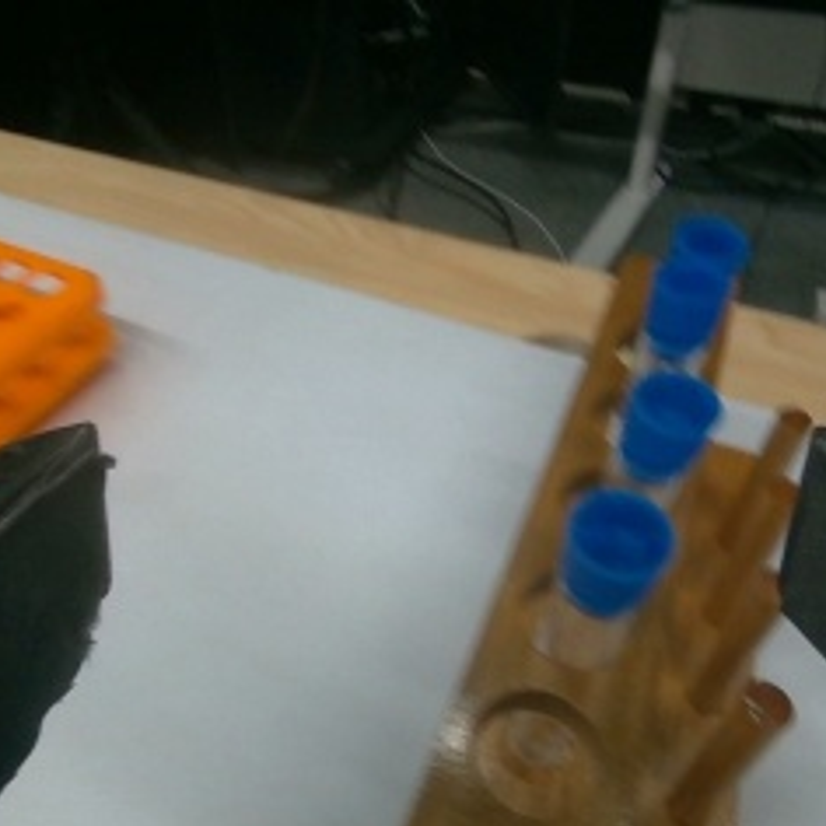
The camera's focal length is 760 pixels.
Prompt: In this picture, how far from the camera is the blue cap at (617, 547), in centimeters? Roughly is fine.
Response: Approximately 12 cm.

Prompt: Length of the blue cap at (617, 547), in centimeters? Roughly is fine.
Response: Approximately 2 cm.

